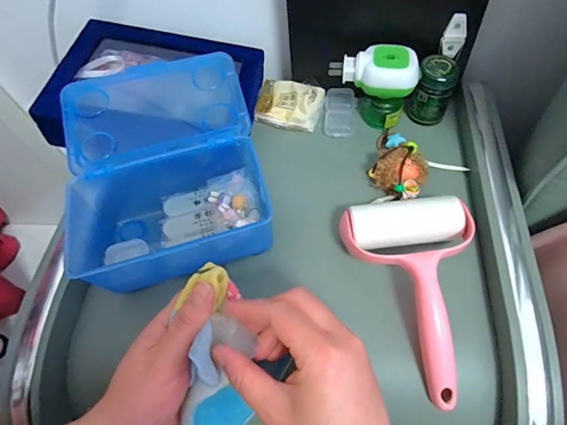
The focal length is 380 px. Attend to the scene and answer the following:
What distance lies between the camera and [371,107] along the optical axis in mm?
428

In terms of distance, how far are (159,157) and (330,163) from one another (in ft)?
0.58

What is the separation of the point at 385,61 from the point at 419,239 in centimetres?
18.3

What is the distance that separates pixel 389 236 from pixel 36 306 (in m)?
0.31

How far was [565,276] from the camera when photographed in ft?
1.04

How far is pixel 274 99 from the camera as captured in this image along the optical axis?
0.46 m

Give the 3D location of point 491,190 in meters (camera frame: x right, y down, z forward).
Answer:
(0.208, -0.022, 0.360)

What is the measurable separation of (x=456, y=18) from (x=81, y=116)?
1.253 ft

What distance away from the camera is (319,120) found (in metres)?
0.45

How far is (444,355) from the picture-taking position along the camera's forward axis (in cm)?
28.5

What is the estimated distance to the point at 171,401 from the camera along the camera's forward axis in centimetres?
25.3

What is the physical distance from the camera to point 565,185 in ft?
1.04

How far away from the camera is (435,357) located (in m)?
0.29

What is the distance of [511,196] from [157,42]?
1.417 ft

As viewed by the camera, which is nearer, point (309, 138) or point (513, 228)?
point (513, 228)

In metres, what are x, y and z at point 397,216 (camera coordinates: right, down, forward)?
(0.105, 0.004, 0.339)

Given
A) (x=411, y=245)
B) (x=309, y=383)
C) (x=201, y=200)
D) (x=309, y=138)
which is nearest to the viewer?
(x=309, y=383)

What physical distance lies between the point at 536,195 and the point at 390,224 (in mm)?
146

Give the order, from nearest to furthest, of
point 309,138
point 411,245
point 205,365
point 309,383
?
point 309,383 → point 205,365 → point 411,245 → point 309,138

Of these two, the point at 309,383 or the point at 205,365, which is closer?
the point at 309,383

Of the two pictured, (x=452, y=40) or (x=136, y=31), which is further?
(x=136, y=31)

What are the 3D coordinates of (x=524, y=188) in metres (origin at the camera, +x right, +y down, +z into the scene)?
(0.237, -0.023, 0.350)

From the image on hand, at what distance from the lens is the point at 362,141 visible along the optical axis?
0.42 m
